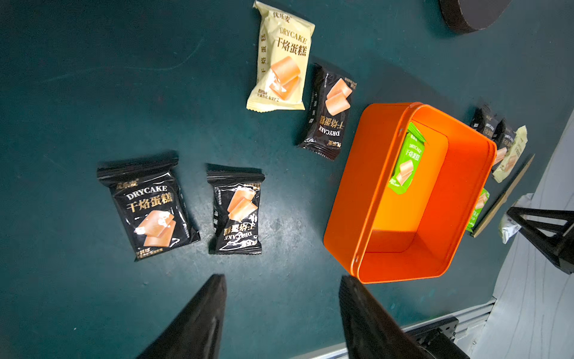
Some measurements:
When packing items in order from the camera's right side to its left side, would the gripper be packed after the green packet at pixel <413, 145>?
A: no B: yes
Answer:
B
Suppose a toss meant for the green packet at pixel <413, 145> hit the pale yellow packet at pixel <285, 31> instead. Did it go wide to the right or left of the target, as seen by the camera?
A: left B: right
Answer:
A
Does reaching the green packet at pixel <413, 145> with the camera take a longer move than reaching the pale yellow packet at pixel <285, 31>?
A: yes B: no
Answer:
A
Suppose a laser rangefinder on the camera measures both. Which reflection returns later, the pale yellow packet at pixel <285, 31> or the green packet at pixel <413, 145>?
A: the green packet B: the pale yellow packet
Answer:
A
